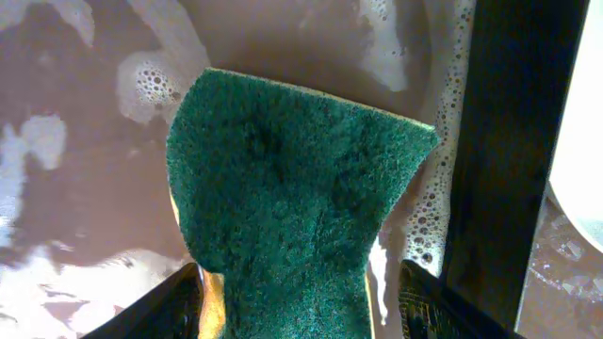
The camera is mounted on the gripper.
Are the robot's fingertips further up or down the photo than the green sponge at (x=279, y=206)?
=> Down.
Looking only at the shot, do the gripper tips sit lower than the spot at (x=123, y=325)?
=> No.
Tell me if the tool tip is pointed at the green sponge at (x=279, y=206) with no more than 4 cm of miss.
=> Yes.
